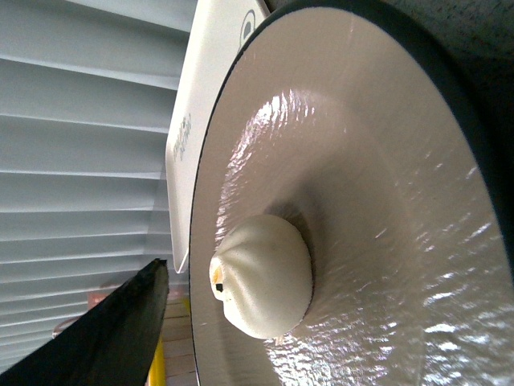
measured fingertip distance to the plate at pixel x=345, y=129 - 5.3 centimeters
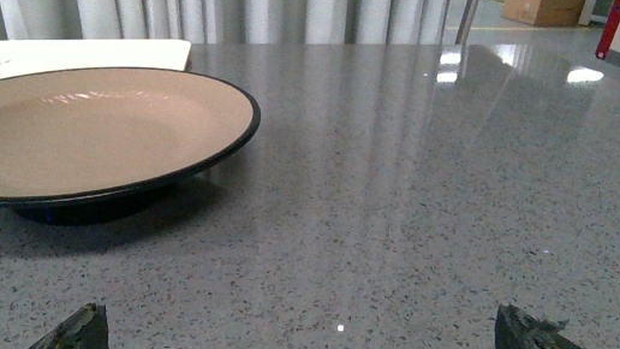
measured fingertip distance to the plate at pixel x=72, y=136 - 29.3 centimeters
